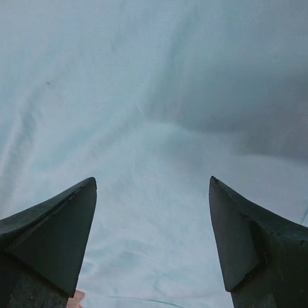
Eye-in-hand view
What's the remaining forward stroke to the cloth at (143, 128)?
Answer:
2.2 in.
